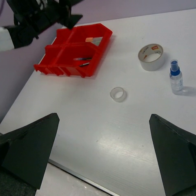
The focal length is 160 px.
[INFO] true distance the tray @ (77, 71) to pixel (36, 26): 220 millimeters.
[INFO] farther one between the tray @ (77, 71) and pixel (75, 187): The tray @ (77, 71).
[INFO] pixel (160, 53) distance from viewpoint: 543 millimeters.
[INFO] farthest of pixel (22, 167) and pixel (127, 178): Pixel (127, 178).
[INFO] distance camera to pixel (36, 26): 491 millimeters.
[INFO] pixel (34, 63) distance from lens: 951 millimeters.
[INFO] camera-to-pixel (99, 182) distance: 442 millimeters.
